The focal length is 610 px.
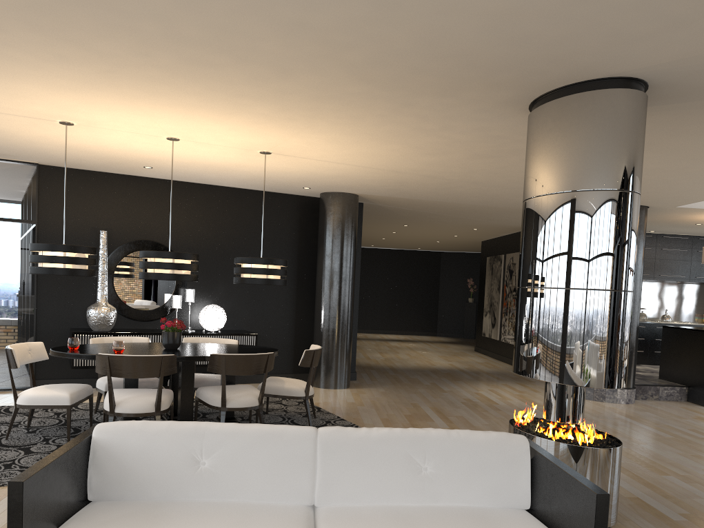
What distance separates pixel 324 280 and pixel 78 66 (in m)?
4.95

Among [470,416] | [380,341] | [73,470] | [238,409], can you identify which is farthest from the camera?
[380,341]

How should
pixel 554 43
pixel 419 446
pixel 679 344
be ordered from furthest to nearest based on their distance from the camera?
pixel 679 344 → pixel 554 43 → pixel 419 446

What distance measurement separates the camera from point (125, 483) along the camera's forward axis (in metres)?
2.49

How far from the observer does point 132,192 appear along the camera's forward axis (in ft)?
26.0

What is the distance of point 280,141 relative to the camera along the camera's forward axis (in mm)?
5715

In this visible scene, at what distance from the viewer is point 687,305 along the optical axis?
12.3 meters

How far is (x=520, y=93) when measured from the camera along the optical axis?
13.3 feet

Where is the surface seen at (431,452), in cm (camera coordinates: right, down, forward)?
(35, 83, 263)

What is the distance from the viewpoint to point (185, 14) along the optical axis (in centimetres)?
314

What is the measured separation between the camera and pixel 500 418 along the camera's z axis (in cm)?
694

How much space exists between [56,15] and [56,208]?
15.8 feet

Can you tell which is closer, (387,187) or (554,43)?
(554,43)

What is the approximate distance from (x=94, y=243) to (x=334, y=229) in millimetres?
3090

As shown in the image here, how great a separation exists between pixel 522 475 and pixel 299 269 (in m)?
6.54

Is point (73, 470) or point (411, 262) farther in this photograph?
point (411, 262)

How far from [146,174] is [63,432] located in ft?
11.9

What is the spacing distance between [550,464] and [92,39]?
325 cm

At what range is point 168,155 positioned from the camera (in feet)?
21.6

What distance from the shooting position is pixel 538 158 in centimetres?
405

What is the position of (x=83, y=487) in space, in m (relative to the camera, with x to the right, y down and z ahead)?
(-1.12, 0.93, 2.46)

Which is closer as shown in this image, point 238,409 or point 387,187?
point 238,409

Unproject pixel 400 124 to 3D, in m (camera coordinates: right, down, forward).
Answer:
(0.38, -1.10, 4.94)
